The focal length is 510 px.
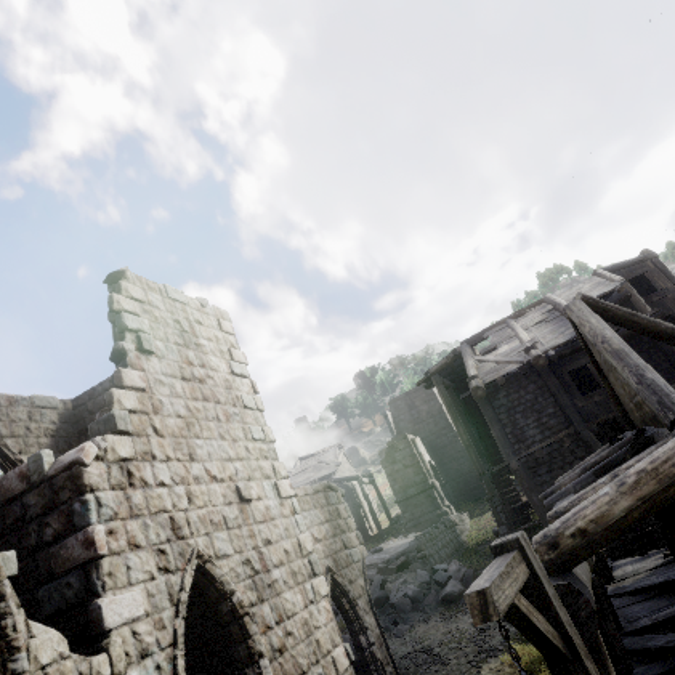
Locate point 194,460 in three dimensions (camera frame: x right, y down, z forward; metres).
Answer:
(-2.64, 2.22, 9.42)

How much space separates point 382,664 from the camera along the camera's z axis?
14.6 metres

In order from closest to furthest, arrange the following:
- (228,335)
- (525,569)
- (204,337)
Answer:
1. (525,569)
2. (204,337)
3. (228,335)

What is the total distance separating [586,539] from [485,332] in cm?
2142

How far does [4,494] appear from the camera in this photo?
738 cm

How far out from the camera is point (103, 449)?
24.6ft

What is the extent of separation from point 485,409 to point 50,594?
17.5m

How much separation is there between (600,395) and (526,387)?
245cm

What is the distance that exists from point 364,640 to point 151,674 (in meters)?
9.35

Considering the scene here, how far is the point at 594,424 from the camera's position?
2001cm

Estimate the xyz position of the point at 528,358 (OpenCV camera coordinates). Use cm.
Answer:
(721, 70, 2086)

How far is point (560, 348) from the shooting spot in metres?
21.0

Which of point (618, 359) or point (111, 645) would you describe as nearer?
point (111, 645)

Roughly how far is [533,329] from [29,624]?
21890mm

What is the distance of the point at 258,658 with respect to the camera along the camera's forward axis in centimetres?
861

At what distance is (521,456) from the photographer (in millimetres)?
20541

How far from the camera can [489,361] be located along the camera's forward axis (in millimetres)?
22653

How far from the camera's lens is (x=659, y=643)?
9871 millimetres

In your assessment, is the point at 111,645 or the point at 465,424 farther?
the point at 465,424

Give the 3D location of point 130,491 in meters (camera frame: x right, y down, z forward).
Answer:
(-3.10, 2.26, 7.65)

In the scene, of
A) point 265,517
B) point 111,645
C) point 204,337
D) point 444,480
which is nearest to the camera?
point 111,645

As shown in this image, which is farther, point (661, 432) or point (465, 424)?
point (465, 424)

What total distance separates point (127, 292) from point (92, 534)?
187 inches
